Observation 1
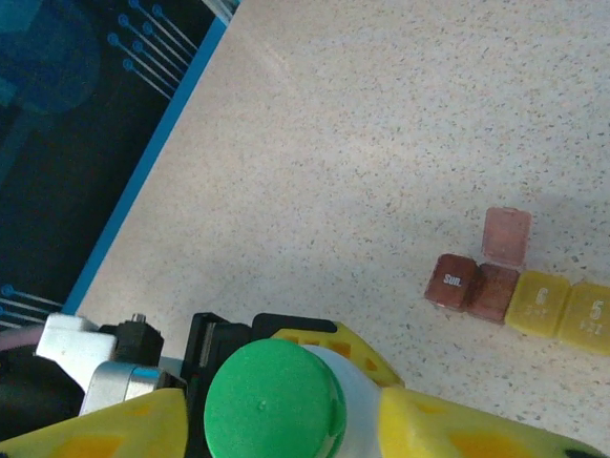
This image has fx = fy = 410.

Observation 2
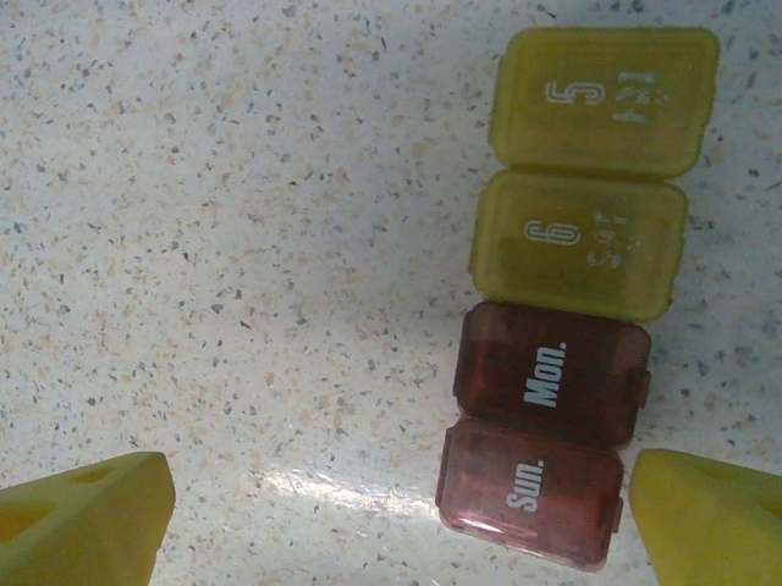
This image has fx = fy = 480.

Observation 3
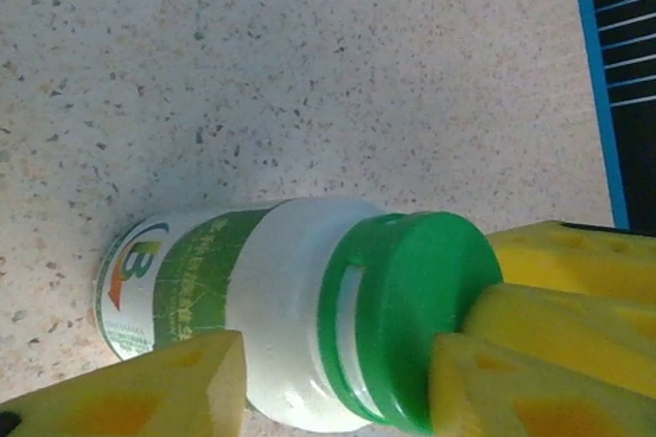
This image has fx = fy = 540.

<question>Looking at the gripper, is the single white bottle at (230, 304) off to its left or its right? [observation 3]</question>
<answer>left</answer>
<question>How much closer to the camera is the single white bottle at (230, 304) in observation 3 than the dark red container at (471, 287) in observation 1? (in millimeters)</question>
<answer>182</answer>
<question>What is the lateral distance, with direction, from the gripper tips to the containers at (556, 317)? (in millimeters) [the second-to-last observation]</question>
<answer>right: 34</answer>
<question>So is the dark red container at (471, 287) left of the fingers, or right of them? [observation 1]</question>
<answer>right</answer>
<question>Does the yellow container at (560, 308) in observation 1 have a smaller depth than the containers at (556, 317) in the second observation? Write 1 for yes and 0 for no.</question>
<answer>0</answer>
